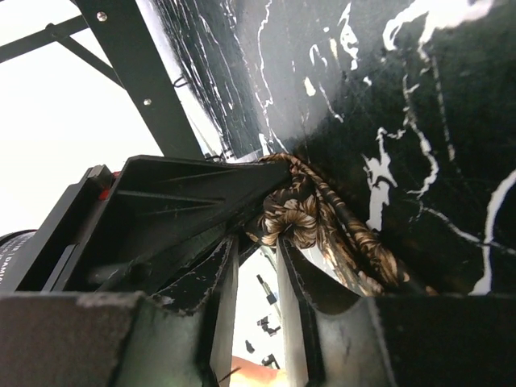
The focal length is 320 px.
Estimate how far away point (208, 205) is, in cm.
13.9
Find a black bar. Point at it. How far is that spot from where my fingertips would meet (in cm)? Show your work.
Where the fingertips would meet: pixel (257, 238), depth: about 14.9 cm
Black bar: pixel (121, 31), depth: about 31.3 cm
Ahead = object depth - fingertip depth = 31.3 - 14.9 = 16.4 cm
Right of the fingertips: about -13.8 cm
Down from the fingertips: about -18.5 cm
Straight-line distance = sqrt(ahead^2 + right^2 + down^2) = sqrt(16.4^2 + (-13.8)^2 + (-18.5)^2) = 28.3 cm
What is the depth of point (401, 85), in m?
0.064
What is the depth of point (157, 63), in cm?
34.8
